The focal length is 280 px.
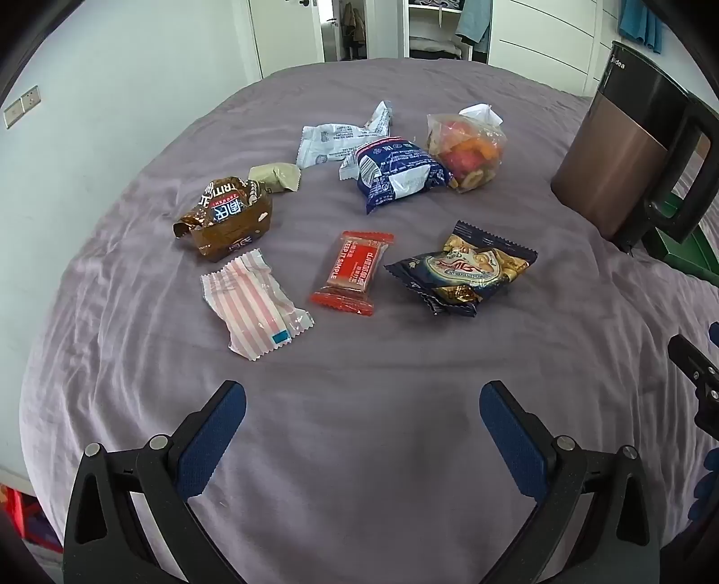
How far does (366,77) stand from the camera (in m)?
0.495

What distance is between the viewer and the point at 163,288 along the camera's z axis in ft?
0.551

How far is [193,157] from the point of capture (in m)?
0.311

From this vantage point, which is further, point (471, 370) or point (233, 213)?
point (233, 213)

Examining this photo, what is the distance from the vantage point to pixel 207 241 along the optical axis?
0.550ft

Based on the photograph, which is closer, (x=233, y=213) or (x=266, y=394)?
(x=266, y=394)

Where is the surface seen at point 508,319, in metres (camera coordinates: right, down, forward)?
(0.086, 0.010, 0.144)

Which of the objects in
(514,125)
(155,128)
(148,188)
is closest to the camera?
(148,188)

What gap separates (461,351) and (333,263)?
0.097m

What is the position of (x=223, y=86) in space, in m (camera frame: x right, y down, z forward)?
(-0.879, -1.388, 1.198)

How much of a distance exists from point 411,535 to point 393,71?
861mm

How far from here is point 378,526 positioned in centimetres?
9.1

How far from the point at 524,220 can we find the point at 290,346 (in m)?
0.208

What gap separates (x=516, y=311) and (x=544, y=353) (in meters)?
0.032

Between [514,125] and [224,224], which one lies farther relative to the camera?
[514,125]

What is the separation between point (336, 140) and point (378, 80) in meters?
0.399

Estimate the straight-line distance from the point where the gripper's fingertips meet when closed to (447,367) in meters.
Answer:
0.044

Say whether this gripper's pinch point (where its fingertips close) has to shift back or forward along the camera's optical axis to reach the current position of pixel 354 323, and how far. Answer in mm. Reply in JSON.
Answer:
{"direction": "forward", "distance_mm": 22}

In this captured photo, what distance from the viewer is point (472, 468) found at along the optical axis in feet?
0.337

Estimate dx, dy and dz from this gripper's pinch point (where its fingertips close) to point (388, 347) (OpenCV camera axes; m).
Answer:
(0.015, -0.012, 0.012)

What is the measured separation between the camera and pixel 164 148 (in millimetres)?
377

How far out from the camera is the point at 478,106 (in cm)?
21.8

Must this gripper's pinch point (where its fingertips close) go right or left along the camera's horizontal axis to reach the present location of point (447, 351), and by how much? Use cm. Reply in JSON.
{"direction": "right", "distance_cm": 4.5}

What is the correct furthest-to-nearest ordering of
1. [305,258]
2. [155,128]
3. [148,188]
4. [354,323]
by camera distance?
[155,128] > [148,188] > [305,258] > [354,323]

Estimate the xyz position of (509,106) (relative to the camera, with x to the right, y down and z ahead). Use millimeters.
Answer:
(296, -390, 383)

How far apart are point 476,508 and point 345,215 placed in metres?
0.209

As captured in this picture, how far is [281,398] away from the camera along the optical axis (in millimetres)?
128
